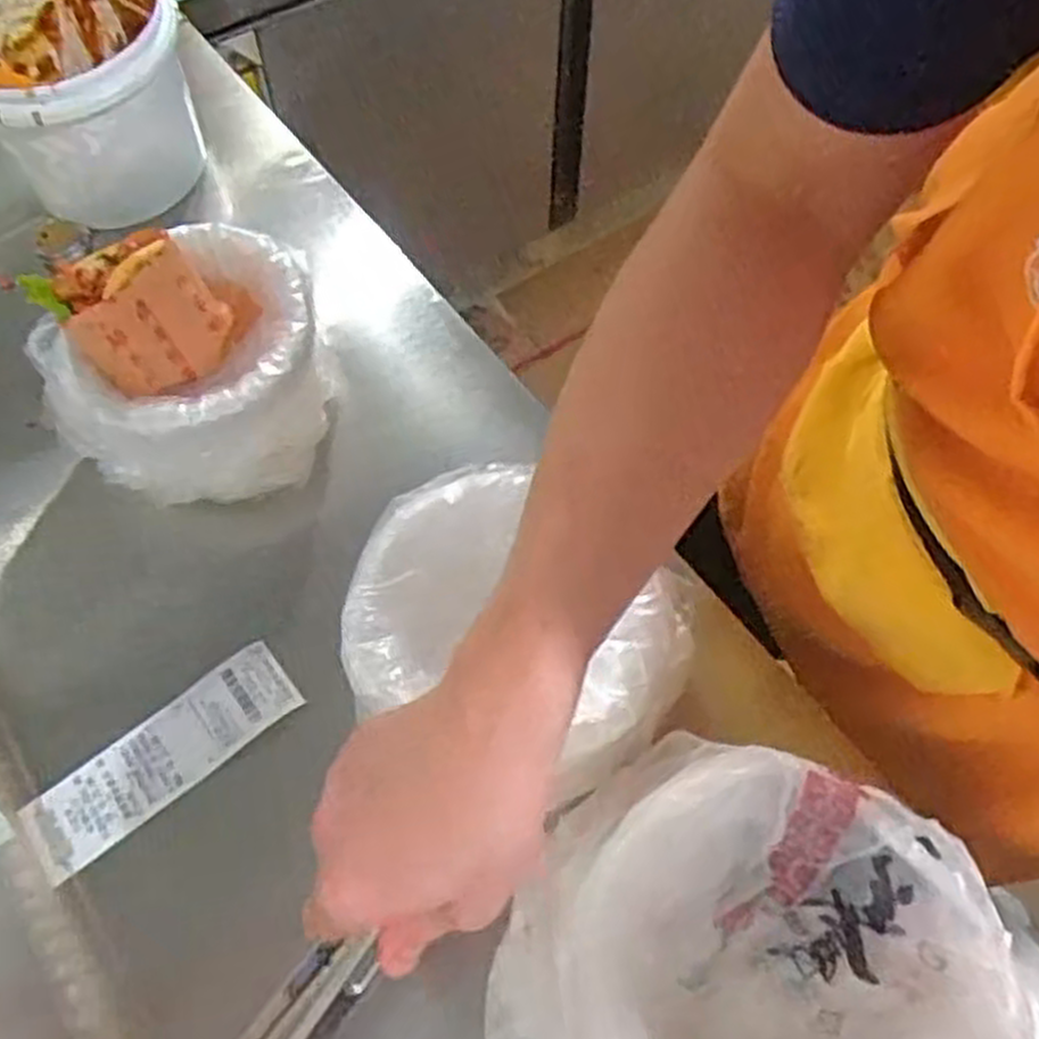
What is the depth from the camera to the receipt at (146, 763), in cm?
58.6
